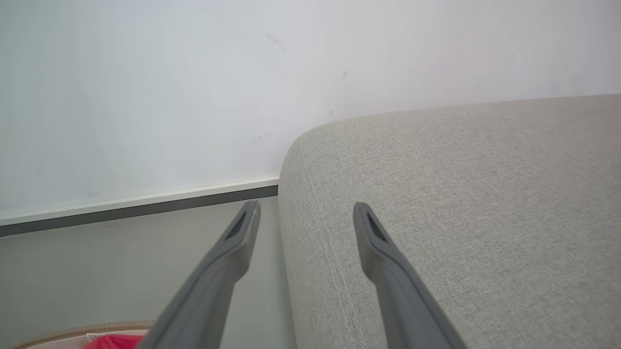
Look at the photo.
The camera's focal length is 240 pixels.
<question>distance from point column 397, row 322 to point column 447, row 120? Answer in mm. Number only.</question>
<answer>344</answer>
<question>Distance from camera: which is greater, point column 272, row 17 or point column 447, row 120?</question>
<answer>point column 272, row 17</answer>
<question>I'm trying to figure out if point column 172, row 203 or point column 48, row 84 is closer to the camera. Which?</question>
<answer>point column 48, row 84</answer>
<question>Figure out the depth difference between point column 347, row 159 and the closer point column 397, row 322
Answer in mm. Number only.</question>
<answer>232</answer>
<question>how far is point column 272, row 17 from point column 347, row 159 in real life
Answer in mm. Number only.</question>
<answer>378</answer>
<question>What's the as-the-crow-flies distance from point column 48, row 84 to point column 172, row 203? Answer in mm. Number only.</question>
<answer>376</answer>
